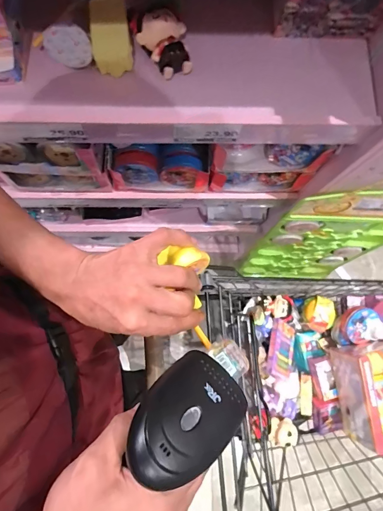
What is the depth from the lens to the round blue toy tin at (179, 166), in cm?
67.6
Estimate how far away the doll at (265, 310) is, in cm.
87.3
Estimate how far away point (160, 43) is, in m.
0.410
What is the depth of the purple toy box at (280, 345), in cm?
84.4
